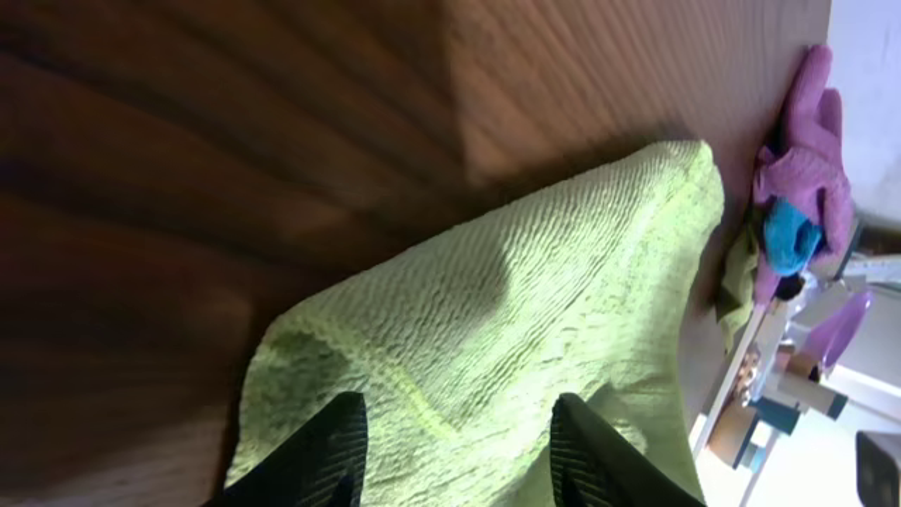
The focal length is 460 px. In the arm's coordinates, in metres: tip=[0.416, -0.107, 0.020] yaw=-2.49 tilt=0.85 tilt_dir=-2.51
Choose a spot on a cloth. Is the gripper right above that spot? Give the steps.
Cloth: pixel (521, 311)
Going straight down, the gripper lands at: (416, 393)
Gap right in the image ~ 0.037 m
Gap up in the image ~ 0.004 m
Image right, in the arm's axes = (cos(yaw), sin(yaw)) = (cos(-2.49), sin(-2.49)) = (-0.795, -0.606)
Image up, in the arm's axes = (-sin(yaw), cos(yaw)) = (0.606, -0.795)
Move = gap right * image right + gap up * image up = 0.037 * (-0.795, -0.606) + 0.004 * (0.606, -0.795) = (-0.027, -0.026) m
Goal = tip + move = (0.416, -0.107) + (-0.027, -0.026) = (0.389, -0.133) m
Distance to move = sqrt((-0.027)**2 + (-0.026)**2) = 0.037 m
Lined up (within 0.02 m)? 0.037 >= 0.02, so no
